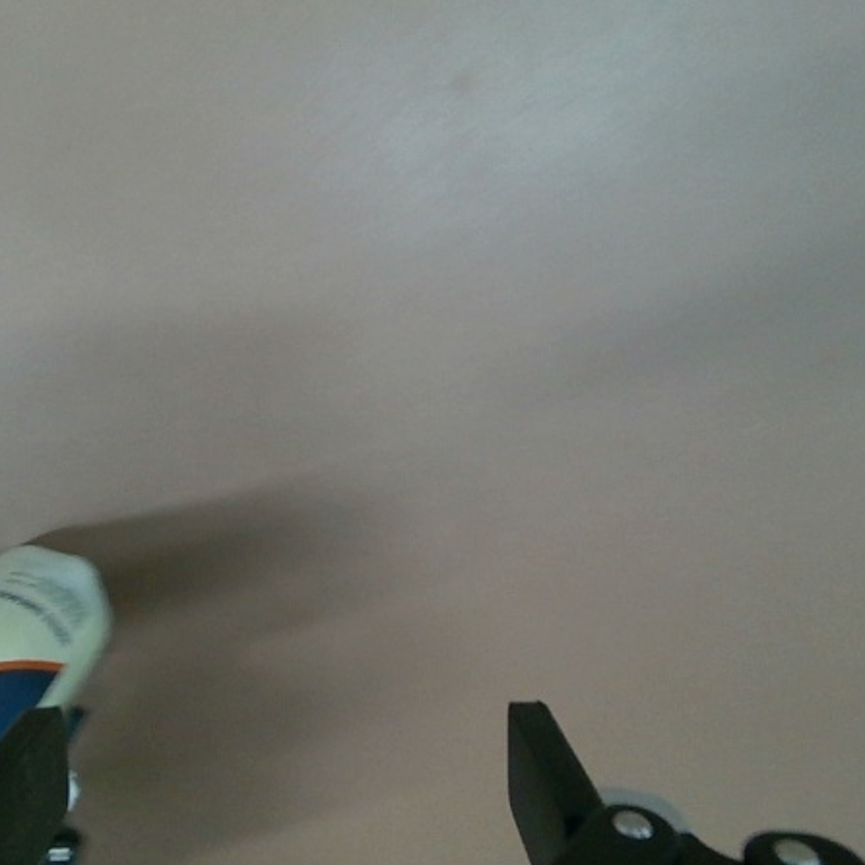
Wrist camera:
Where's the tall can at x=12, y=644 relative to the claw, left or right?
left
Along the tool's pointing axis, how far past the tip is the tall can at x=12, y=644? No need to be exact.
roughly 13 cm
